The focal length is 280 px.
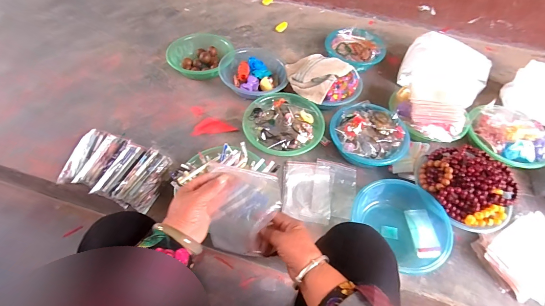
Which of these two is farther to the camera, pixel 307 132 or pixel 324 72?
pixel 324 72

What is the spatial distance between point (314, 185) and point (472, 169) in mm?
390

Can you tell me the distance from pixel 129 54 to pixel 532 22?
1671mm

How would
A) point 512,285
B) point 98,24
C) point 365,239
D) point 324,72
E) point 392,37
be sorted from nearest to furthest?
point 365,239 < point 512,285 < point 324,72 < point 98,24 < point 392,37

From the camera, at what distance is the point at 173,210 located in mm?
393

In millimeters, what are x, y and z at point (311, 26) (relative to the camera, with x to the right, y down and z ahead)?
(177, -569, 1242)

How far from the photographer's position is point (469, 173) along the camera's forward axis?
68.1cm

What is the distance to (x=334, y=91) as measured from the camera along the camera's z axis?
2.902ft

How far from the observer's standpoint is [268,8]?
1.360 metres

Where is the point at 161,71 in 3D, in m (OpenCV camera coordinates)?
(-0.414, -0.306, 1.033)

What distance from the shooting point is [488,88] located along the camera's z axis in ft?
3.428

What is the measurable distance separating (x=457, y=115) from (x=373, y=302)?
2.211 ft

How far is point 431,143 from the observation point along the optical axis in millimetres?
863

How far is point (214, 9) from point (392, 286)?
133.4 cm

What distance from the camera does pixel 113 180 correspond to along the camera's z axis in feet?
2.412

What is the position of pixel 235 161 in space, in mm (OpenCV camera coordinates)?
(-92, 21, 680)

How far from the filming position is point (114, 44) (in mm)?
1083

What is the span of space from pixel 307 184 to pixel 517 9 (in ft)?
4.002

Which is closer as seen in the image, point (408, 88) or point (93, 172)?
point (93, 172)

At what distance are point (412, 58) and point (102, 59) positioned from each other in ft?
3.776

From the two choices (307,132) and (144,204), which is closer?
(144,204)

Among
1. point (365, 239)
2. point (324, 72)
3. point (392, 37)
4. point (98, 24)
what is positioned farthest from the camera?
point (392, 37)

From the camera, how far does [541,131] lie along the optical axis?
809mm
